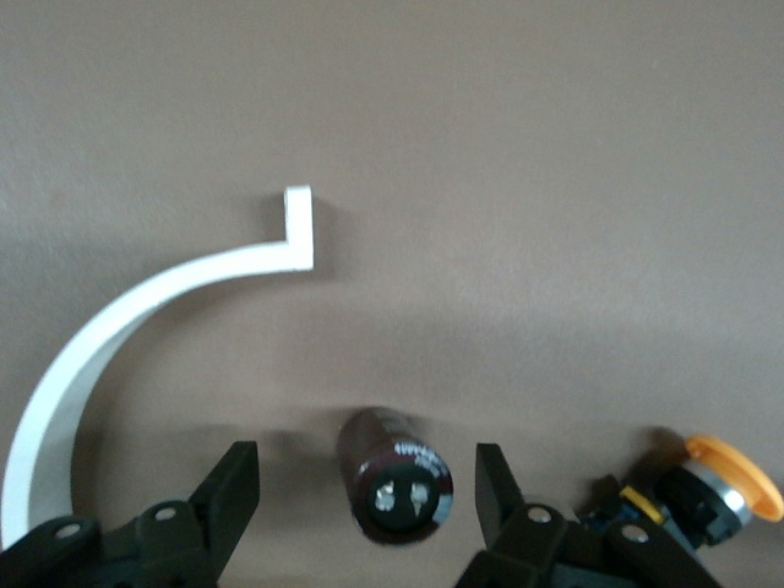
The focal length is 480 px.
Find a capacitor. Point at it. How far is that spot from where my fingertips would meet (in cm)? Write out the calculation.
Where the fingertips would meet: pixel (366, 478), depth ≈ 16.4 cm
Capacitor: pixel (396, 478), depth ≈ 13.0 cm
Forward = object depth - fingertip depth = 13.0 - 16.4 = -3.4 cm
Right of the fingertips ≈ 1.0 cm
Down from the fingertips ≈ -1.3 cm
Straight-line distance = √(forward² + right² + down²) = √((-3.4)² + 1.0² + (-1.3)²) = 3.8 cm
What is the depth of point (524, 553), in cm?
9.4
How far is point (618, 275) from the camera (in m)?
0.195
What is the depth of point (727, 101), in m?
0.205
